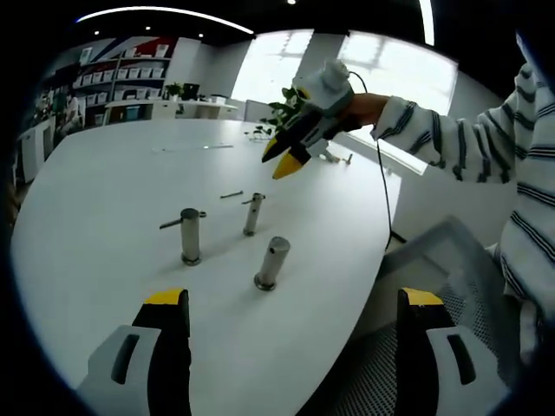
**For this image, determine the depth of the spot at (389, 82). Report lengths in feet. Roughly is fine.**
6 feet

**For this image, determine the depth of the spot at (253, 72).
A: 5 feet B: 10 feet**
B

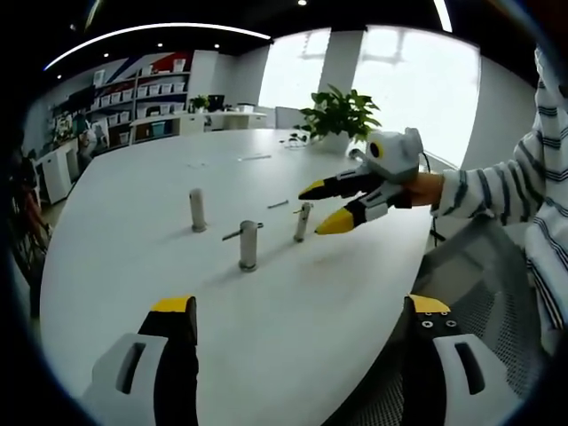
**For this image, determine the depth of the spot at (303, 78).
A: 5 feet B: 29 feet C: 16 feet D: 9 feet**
D

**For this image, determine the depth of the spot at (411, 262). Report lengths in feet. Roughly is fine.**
1 foot

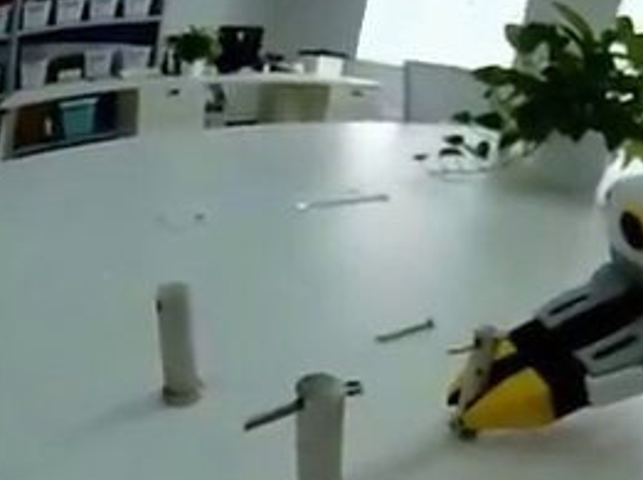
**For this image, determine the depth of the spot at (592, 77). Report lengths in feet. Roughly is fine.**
3 feet

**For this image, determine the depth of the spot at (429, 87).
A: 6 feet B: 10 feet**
A

